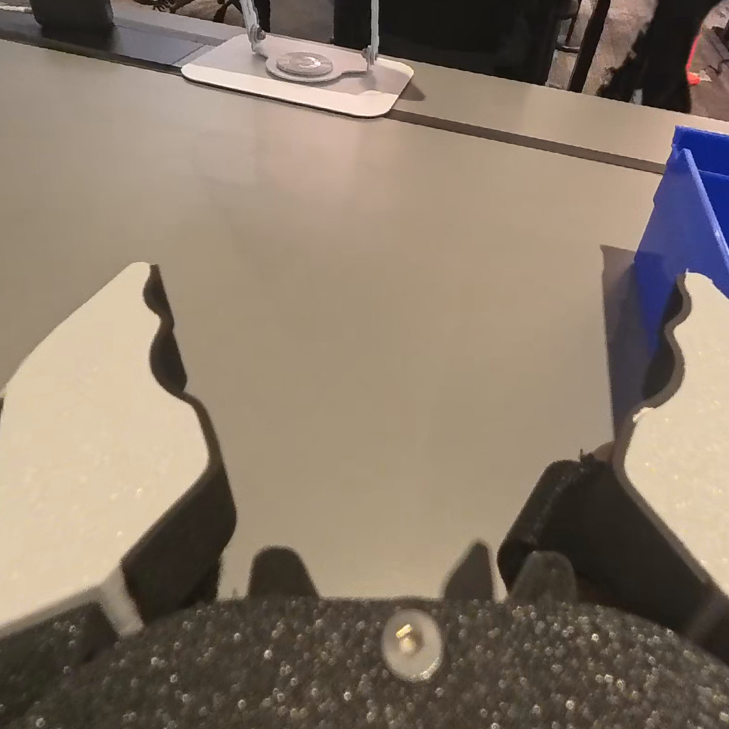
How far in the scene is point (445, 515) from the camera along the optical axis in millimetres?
243

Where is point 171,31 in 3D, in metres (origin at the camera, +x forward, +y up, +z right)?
(0.598, 0.409, -0.232)

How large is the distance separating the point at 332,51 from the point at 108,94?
26.2 cm

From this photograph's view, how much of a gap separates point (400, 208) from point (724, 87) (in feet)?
11.335

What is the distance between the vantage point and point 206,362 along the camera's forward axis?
0.950 ft

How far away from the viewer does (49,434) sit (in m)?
0.082

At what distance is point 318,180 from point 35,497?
14.92 inches

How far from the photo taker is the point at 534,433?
0.270m

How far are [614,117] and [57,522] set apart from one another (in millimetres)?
645

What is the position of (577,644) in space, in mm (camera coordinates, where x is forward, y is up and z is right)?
(52, -26, 21)

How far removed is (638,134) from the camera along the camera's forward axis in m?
0.508

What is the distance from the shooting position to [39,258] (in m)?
0.335

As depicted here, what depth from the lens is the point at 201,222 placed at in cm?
36.6

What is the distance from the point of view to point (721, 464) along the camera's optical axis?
70 mm

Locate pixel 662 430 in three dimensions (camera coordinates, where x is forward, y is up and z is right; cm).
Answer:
(7.5, -0.9, 4.5)

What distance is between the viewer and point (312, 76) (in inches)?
20.75
